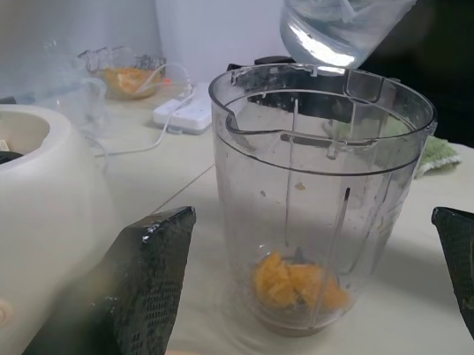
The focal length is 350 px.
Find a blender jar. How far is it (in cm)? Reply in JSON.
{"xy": [316, 236], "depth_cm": 18.5}
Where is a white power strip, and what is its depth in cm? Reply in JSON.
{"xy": [191, 119], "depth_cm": 52.1}
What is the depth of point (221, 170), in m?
0.186
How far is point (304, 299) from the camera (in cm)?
22.0
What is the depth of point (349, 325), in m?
0.270
